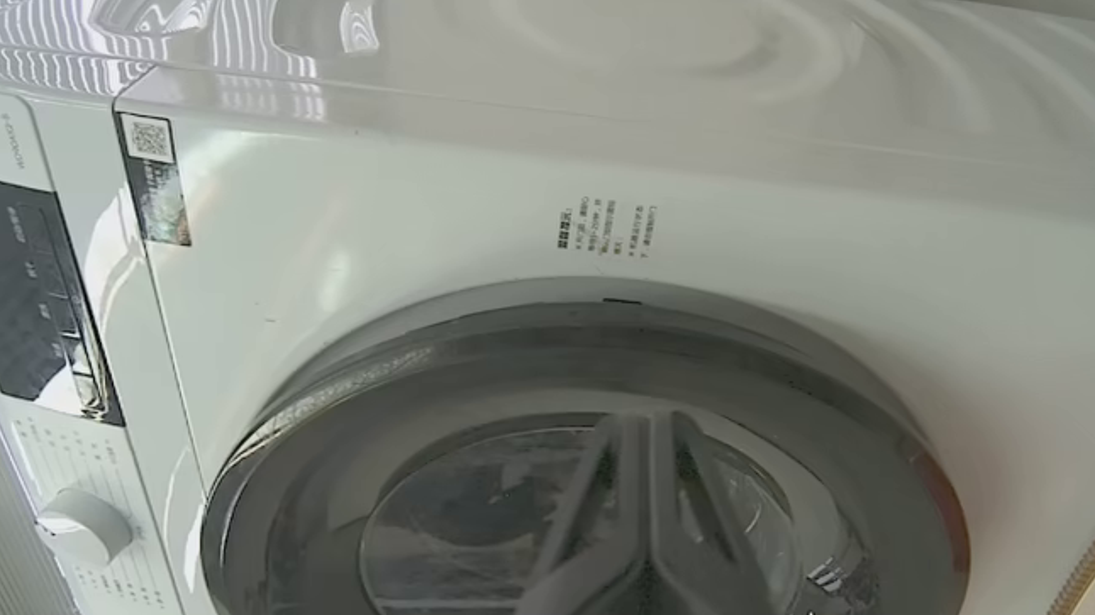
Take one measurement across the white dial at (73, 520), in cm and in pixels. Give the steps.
Real size ≈ 5.3 cm
Edge pixels: (52, 499), (111, 558)
Size in the image = sqrt((111 - 52)^2 + (558 - 499)^2) = 83 px
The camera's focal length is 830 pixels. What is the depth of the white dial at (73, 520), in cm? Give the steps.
Depth = focal length * real size / size in the image = 830 * 5.3 / 83 = 53.0 cm
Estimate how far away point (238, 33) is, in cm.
47.3
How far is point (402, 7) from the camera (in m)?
0.562
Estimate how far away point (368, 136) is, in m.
0.390
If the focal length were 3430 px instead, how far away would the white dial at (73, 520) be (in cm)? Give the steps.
Depth = focal length * real size / size in the image = 3430 * 5.3 / 83 = 219.0 cm
